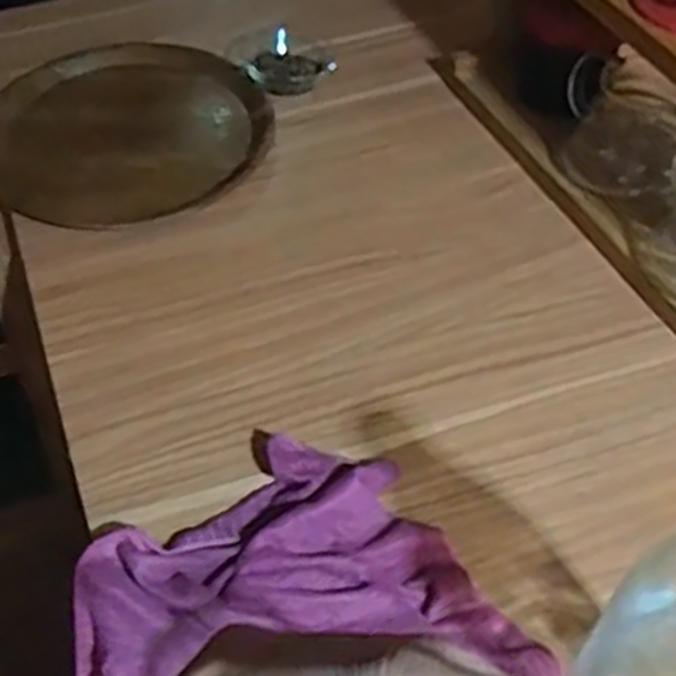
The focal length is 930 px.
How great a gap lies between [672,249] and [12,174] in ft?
1.95

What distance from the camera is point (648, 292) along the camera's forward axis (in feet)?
2.63

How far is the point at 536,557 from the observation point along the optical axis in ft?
2.12

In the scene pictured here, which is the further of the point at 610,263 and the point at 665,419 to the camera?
the point at 610,263

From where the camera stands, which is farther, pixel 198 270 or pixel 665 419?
pixel 198 270

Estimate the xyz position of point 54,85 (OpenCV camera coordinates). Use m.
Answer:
(-0.308, -0.275, 0.979)

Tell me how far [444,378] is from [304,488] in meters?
0.16

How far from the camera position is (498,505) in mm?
674

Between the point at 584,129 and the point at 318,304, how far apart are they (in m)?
0.29

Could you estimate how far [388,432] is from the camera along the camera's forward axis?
0.71 meters

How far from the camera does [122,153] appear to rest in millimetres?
915

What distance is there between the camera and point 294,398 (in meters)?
0.73

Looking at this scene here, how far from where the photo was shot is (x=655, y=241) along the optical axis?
0.80 m

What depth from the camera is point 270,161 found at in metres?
0.91

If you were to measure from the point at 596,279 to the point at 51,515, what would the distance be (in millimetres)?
733

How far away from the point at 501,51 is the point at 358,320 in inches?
15.84

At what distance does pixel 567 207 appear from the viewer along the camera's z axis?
878 millimetres

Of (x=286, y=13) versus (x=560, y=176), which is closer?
(x=560, y=176)

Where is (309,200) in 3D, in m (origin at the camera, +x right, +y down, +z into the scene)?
(-0.029, -0.131, 0.884)

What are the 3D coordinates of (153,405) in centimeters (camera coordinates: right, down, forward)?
(-14.5, 5.3, 71.6)

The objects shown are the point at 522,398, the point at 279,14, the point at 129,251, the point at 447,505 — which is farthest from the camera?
the point at 279,14

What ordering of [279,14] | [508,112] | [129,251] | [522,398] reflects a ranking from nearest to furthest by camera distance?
[522,398], [129,251], [508,112], [279,14]

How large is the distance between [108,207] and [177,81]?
192 millimetres
